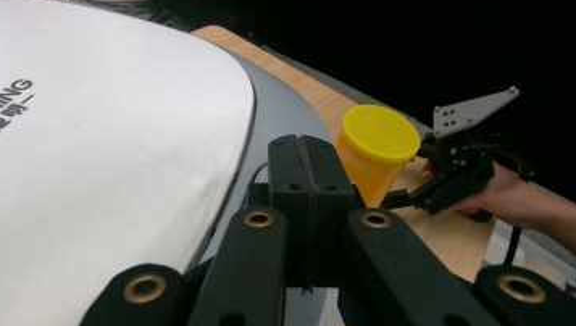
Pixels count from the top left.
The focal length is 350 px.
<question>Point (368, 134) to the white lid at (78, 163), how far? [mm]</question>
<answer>The straight-line distance between point (368, 134) and the white lid at (78, 163) is 248 mm.</answer>
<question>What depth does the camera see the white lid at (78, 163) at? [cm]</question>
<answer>Relative to the camera, the white lid at (78, 163) sits at a depth of 10.2 cm.</answer>
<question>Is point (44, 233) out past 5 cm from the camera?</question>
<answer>yep</answer>
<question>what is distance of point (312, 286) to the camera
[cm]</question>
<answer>From the lens, point (312, 286) is about 8.8 cm away.</answer>
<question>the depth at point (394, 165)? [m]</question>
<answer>The distance between the lens and point (394, 165) is 0.302 m.</answer>
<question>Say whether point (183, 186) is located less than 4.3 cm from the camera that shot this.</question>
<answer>nope</answer>
